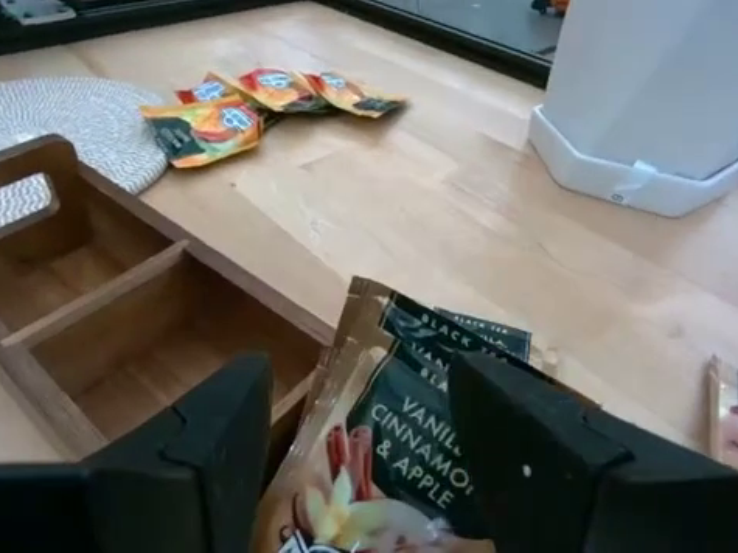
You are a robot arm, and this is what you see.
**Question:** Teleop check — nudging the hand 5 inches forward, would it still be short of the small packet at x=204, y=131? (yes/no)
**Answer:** yes

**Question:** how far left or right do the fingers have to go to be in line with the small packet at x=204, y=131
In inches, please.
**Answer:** left: 3.3 inches

